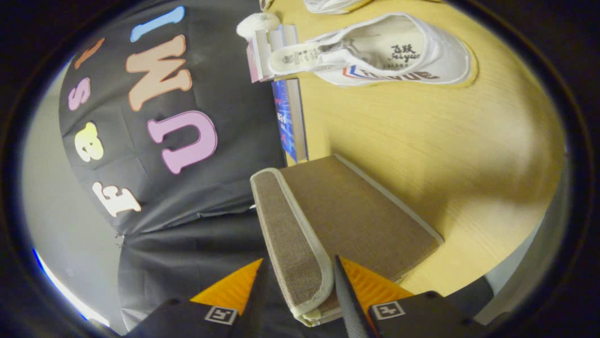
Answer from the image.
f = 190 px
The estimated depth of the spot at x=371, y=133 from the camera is 10.6 inches.
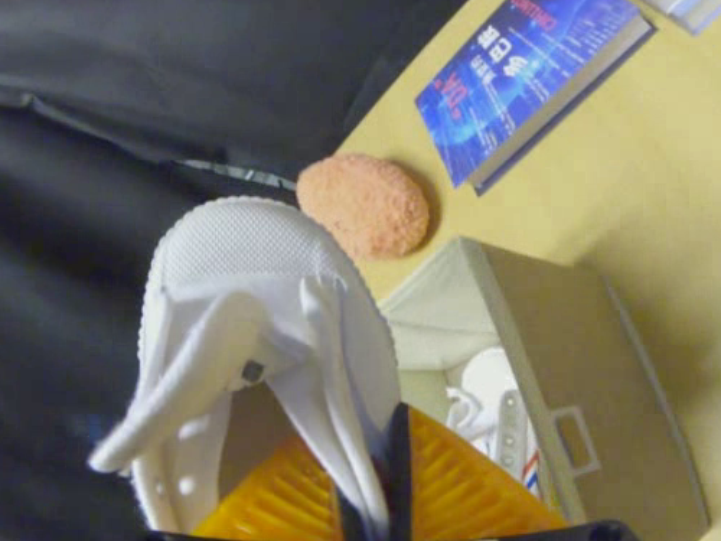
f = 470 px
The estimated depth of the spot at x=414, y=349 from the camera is 15.1 inches.
